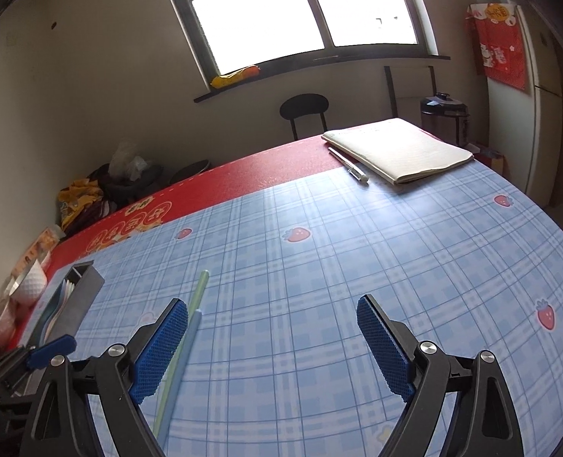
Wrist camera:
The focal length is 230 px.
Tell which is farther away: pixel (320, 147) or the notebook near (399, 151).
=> pixel (320, 147)
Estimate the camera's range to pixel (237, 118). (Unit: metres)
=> 1.111 metres
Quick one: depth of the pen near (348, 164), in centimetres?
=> 33.9 centimetres
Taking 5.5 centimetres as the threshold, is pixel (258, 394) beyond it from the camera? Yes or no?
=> yes
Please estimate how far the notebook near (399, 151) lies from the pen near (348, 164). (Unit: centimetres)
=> 9.3 centimetres
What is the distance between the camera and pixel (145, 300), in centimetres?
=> 23.8 centimetres
